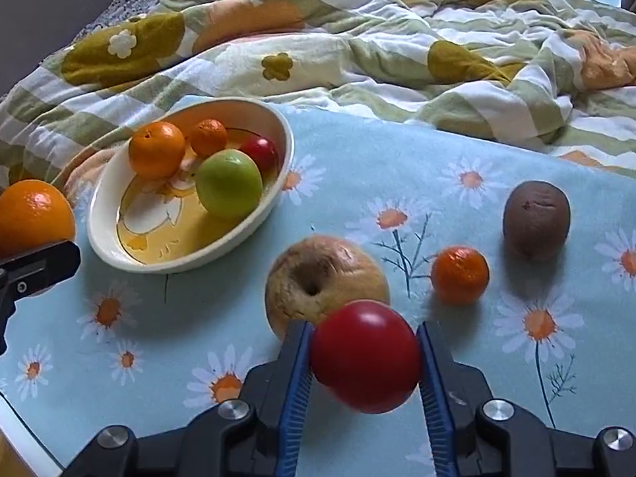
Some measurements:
The estimated width of the red tomato near column 365, row 353 is 0.032 metres.
Out of the red tomato near column 365, row 353 and the brown oval fruit near column 538, row 208, the one further from the camera is the brown oval fruit.
